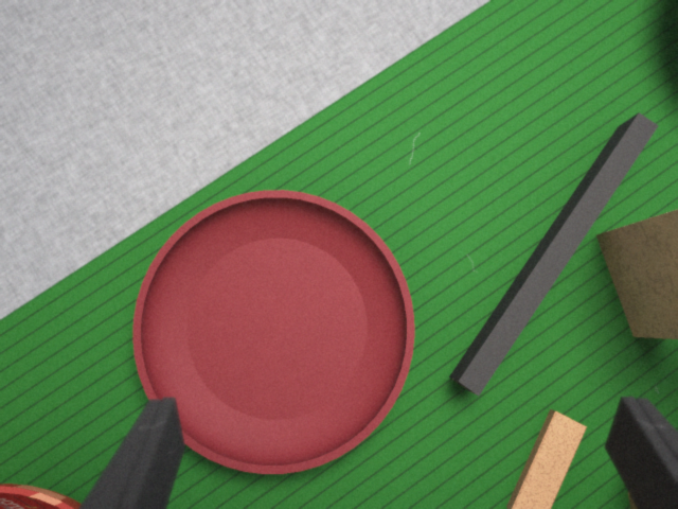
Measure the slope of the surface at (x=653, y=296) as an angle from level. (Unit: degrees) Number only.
90

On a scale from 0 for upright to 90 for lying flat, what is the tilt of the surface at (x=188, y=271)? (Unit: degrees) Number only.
67

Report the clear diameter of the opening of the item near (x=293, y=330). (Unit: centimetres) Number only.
13.8

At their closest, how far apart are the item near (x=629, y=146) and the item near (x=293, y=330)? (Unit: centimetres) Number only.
2.5

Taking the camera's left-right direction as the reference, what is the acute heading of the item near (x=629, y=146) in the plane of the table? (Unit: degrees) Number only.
54

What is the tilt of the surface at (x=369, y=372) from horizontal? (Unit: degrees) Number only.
22

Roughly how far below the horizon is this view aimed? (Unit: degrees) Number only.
83

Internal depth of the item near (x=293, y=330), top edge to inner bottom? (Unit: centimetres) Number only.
1.6

